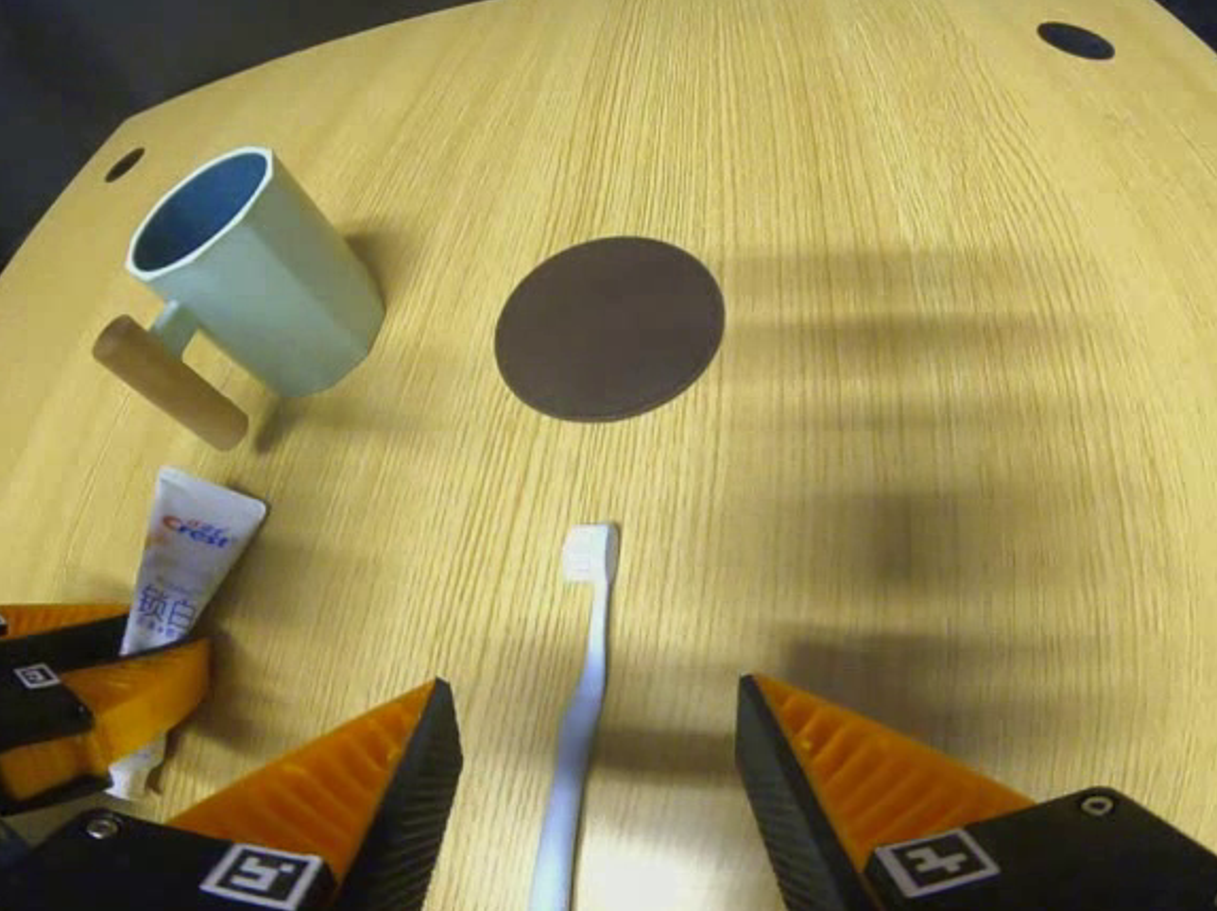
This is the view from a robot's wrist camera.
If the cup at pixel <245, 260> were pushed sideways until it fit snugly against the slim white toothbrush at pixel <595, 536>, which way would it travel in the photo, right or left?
right
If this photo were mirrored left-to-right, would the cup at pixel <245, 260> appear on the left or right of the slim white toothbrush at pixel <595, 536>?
right
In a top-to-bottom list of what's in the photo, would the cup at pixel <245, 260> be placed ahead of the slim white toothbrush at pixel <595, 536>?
yes
